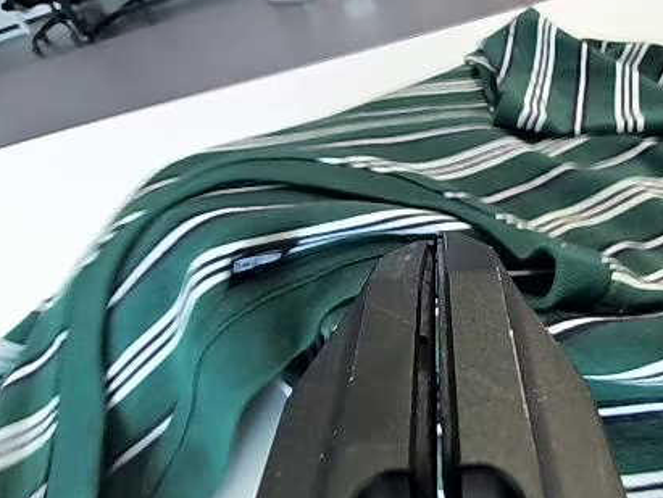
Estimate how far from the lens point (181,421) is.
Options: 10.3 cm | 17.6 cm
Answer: 17.6 cm
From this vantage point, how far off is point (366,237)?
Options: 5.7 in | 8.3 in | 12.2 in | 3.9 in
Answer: 5.7 in
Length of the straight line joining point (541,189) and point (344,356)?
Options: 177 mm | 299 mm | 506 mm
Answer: 177 mm
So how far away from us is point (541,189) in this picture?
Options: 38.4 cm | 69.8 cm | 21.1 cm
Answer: 21.1 cm
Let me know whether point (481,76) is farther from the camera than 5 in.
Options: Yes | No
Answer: Yes
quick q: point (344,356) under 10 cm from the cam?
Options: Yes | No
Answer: Yes
